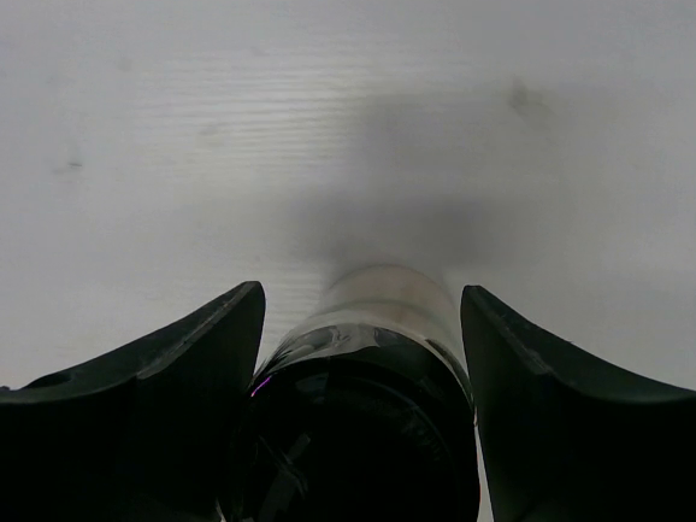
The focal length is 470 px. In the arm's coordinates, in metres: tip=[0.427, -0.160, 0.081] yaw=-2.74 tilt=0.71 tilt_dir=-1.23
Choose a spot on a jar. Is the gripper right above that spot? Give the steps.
Jar: at (366, 365)
Going straight down, the gripper lands at: (363, 293)
Offset right in the picture ≈ 0.000 m
Offset up in the picture ≈ -0.001 m
Picture right, in the arm's axes = (cos(yaw), sin(yaw)) = (cos(-2.74), sin(-2.74)) = (-0.920, -0.391)
Picture up, in the arm's axes = (-sin(yaw), cos(yaw)) = (0.391, -0.920)
Move = offset right * picture right + offset up * picture up = 0.000 * (-0.920, -0.391) + (-0.001) * (0.391, -0.920) = (0.000, 0.001) m
New position = tip + move = (0.427, -0.160) + (0.000, 0.001) = (0.427, -0.159) m
Distance to move = sqrt(0.000^2 + 0.001^2) = 0.001 m
Lined up (within 0.02 m)? 0.001 < 0.02, so yes
